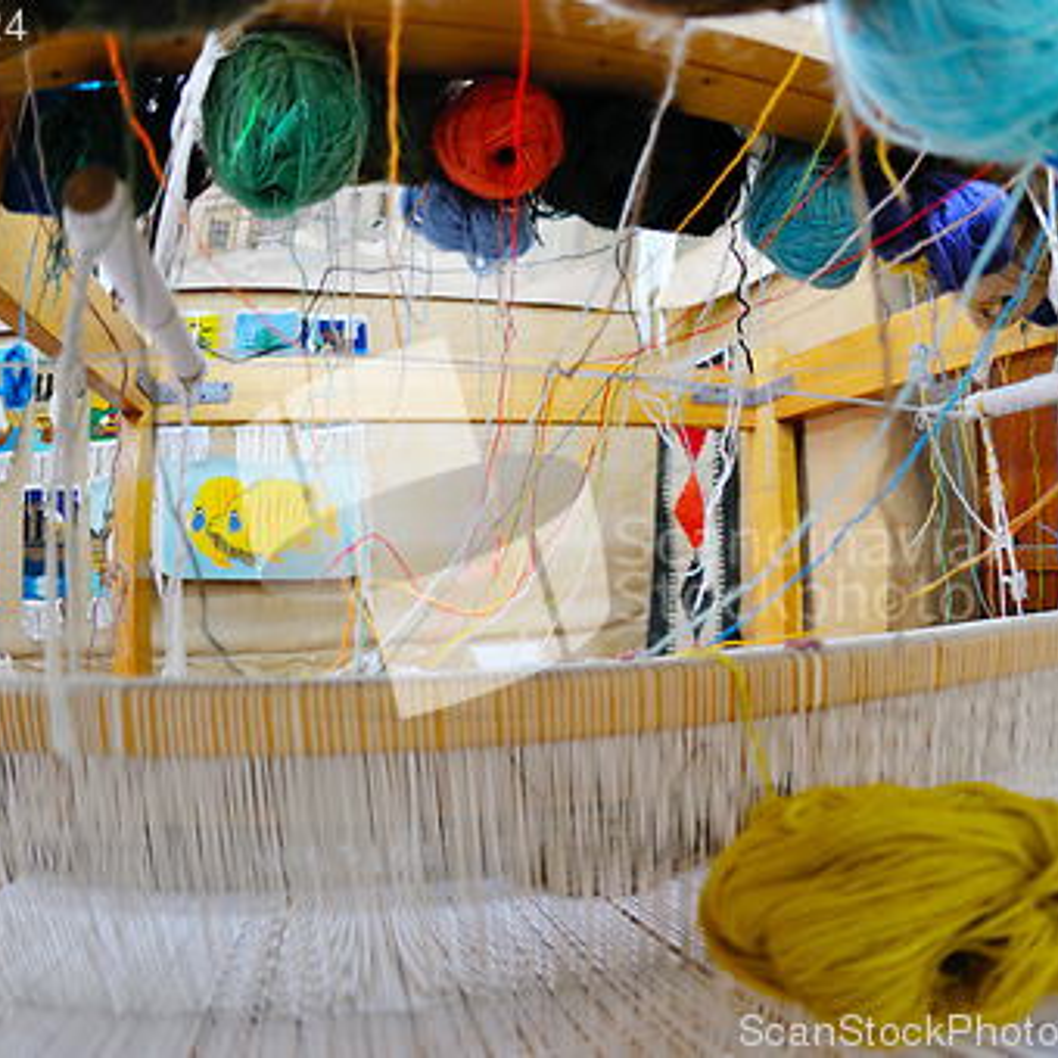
The real width of the red yarn ball at pixel (493, 138) is roughly 8.0 cm.
For the blue yarn ball at pixel (807, 219), the width is 10.1 cm.
To fit around the teal yarn ball at pixel (284, 122), the fingers should spread 10.4 cm.
As for the yellow yarn skein at pixel (916, 903) and the red yarn ball at pixel (493, 138), the farther away is the red yarn ball.
